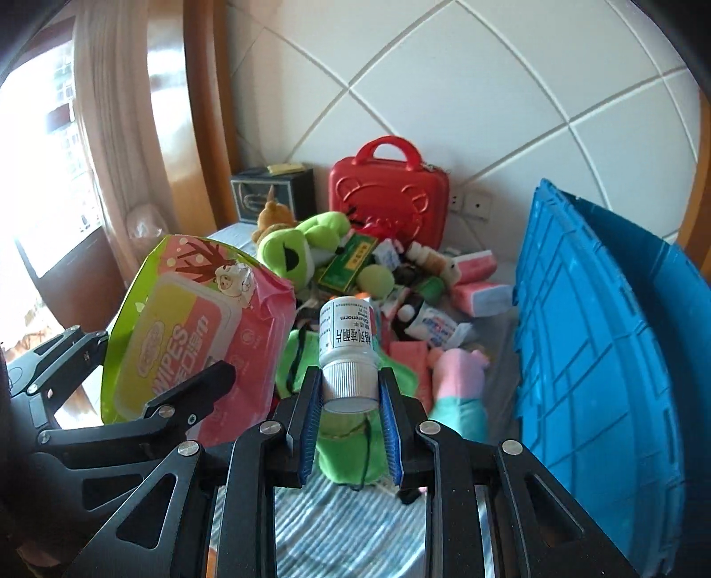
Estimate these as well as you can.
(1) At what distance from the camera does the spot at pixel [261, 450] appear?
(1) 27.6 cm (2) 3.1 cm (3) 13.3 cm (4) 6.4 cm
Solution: (4)
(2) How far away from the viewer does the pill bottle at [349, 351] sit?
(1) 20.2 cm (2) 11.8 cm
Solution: (2)
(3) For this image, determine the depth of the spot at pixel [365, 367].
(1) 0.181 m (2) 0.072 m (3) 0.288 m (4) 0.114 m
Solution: (4)
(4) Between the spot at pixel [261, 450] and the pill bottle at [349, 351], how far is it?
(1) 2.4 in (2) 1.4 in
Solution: (1)
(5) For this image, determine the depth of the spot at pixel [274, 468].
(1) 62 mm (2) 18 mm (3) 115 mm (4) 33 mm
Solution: (1)
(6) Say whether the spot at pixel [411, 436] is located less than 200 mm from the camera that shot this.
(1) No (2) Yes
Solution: (2)
